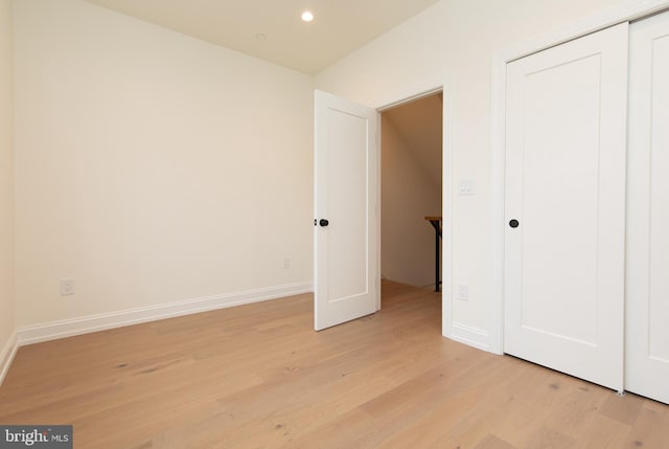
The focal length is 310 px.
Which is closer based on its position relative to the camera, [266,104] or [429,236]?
[266,104]

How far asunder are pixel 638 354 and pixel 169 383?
2.54 m

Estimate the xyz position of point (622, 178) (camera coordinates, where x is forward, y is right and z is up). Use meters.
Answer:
(1.62, 1.52, 0.24)

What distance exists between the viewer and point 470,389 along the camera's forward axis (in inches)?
65.7

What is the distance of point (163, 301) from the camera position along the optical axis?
2881 millimetres

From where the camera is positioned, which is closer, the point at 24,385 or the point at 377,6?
the point at 24,385

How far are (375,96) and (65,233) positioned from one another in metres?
2.89

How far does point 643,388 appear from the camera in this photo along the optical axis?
1.59 meters

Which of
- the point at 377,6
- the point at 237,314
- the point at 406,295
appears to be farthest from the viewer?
the point at 406,295

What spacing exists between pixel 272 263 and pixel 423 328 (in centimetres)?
181

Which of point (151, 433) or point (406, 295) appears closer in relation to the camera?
point (151, 433)

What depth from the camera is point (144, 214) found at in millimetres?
2781

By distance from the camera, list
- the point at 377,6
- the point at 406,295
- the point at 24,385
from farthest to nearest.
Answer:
the point at 406,295 > the point at 377,6 > the point at 24,385

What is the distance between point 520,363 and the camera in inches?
77.4

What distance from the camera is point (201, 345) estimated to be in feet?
7.45

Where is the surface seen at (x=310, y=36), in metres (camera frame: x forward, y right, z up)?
(2.94, -0.22, 1.79)

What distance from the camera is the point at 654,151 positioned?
5.11ft

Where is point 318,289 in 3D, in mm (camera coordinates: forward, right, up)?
(2531, -133, -533)

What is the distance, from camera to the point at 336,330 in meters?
2.56

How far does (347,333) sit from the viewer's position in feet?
8.14

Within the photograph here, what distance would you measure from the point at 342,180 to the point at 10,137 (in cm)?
244

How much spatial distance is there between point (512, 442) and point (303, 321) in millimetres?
1799

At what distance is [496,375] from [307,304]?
1.95 metres
